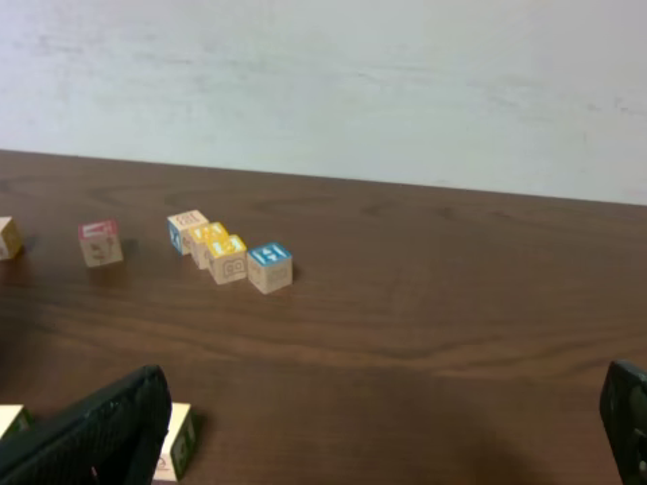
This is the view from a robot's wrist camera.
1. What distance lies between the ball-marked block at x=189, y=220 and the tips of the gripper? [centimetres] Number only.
37.8
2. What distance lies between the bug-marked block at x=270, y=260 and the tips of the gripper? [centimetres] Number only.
29.7
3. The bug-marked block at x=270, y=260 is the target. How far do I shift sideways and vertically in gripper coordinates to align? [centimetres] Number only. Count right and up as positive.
(-9.3, -10.1)
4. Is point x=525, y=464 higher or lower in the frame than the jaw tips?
lower
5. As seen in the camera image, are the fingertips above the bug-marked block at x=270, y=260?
no
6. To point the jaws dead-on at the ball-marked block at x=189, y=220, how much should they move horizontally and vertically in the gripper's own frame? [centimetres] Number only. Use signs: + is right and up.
(-18.3, -8.6)
